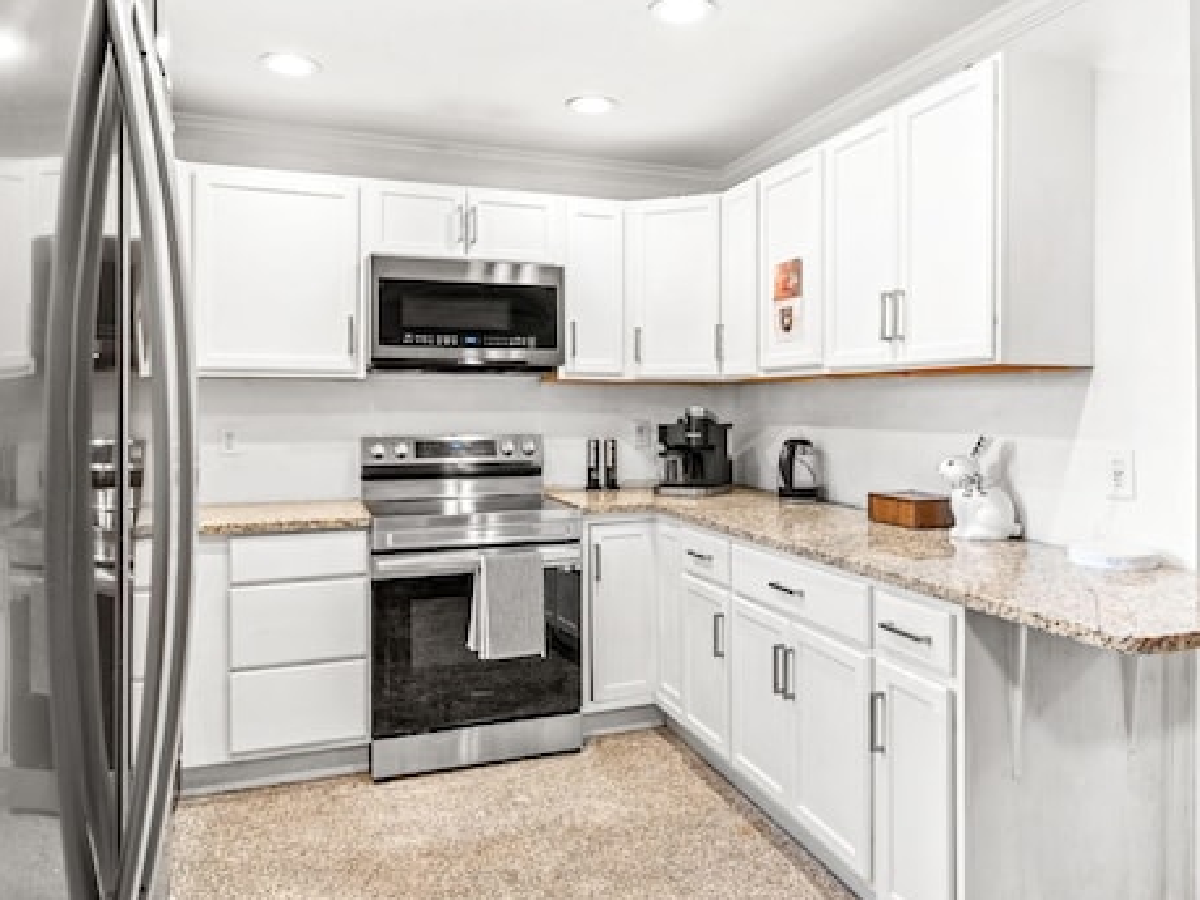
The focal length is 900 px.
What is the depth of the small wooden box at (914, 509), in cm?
281.9
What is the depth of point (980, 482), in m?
2.604
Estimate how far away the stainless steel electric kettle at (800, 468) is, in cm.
366.2
